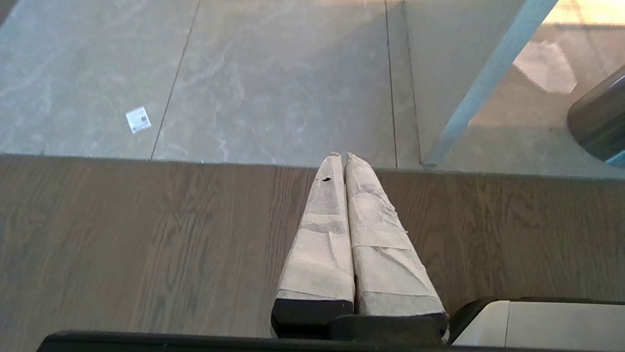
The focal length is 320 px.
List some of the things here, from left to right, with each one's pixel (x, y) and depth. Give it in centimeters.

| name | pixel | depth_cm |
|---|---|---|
| small white paper label | [138, 120] | 87.4 |
| metal trash can | [596, 121] | 76.9 |

